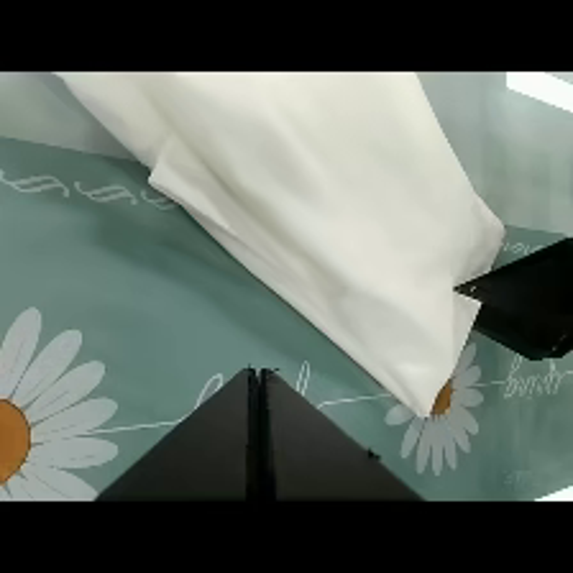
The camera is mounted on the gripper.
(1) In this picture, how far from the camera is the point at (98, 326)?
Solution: 290 mm
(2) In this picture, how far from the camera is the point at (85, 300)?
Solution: 287 mm
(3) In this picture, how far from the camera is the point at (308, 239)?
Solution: 345 mm
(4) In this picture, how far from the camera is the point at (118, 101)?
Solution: 300 mm
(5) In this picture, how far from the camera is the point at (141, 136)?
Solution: 306 mm
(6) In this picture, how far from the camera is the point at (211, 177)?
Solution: 327 mm
